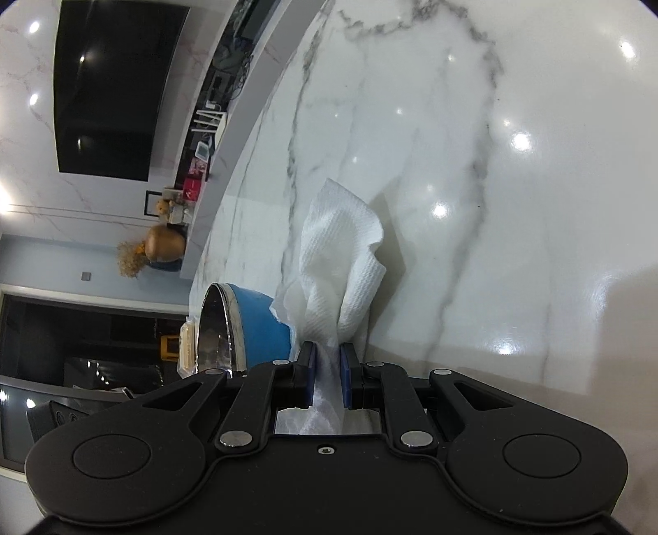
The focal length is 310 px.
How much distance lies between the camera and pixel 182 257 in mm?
2357

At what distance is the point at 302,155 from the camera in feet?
0.840

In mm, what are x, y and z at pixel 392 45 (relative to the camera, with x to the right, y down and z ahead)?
(43, -153, 157)

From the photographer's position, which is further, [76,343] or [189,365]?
[76,343]

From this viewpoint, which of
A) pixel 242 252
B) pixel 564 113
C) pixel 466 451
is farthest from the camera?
pixel 242 252

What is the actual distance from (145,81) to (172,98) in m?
0.213

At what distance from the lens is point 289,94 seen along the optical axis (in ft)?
1.024

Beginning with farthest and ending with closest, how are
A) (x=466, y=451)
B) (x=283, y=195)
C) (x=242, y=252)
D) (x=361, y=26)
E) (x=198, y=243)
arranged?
(x=198, y=243)
(x=242, y=252)
(x=283, y=195)
(x=361, y=26)
(x=466, y=451)

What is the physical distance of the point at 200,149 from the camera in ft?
5.283

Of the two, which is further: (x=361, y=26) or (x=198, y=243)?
(x=198, y=243)

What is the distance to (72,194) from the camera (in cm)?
160.1

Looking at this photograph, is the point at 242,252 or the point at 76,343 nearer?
the point at 242,252

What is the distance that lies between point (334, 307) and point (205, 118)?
5.523ft

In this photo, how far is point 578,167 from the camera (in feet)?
0.234

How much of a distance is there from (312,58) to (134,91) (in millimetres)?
1430

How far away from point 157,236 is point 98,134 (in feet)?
3.277

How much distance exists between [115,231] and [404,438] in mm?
2705

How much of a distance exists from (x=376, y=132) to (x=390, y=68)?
4.8 cm

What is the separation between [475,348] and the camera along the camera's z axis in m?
0.104

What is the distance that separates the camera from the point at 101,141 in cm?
127.5

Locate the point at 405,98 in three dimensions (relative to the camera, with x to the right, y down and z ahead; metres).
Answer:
(0.043, -0.099, 0.147)

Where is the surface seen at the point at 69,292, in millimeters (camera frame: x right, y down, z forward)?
(-2258, 128, 1986)

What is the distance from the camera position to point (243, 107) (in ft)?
3.983
